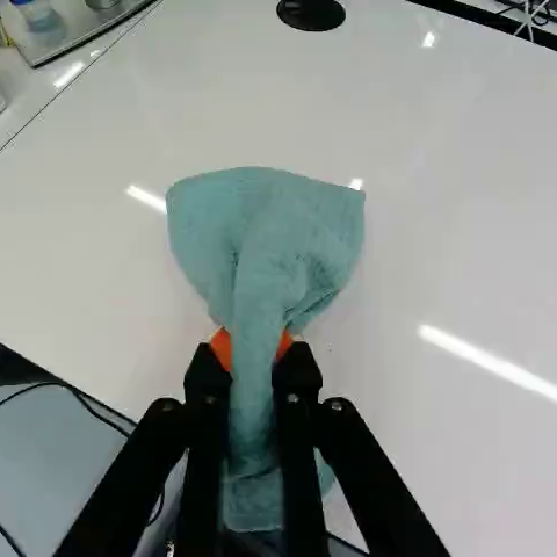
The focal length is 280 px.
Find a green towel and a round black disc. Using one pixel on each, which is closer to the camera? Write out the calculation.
Green towel: at (267, 239), depth: about 17.0 cm
Round black disc: at (312, 13), depth: about 34.8 cm
Comparison: 17.0 < 34.8
Closer to the camera: green towel
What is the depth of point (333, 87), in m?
0.301
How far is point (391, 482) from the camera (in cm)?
9.3
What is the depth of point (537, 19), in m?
0.341
